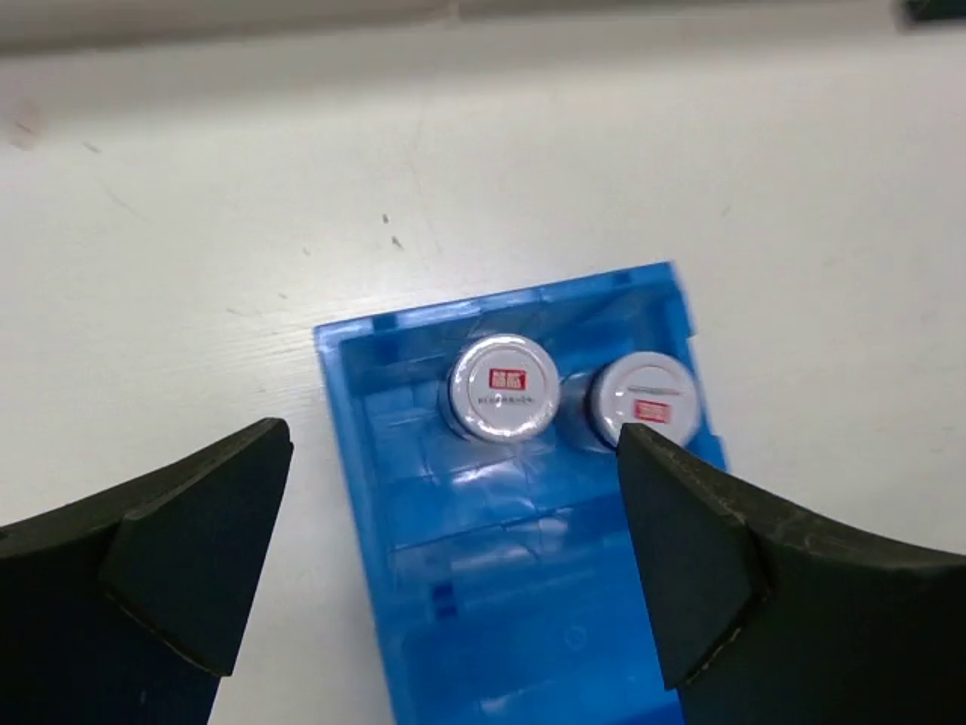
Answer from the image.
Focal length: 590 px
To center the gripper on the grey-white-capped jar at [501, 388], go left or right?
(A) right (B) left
A
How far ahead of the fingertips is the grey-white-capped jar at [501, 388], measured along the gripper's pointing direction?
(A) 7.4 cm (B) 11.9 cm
B
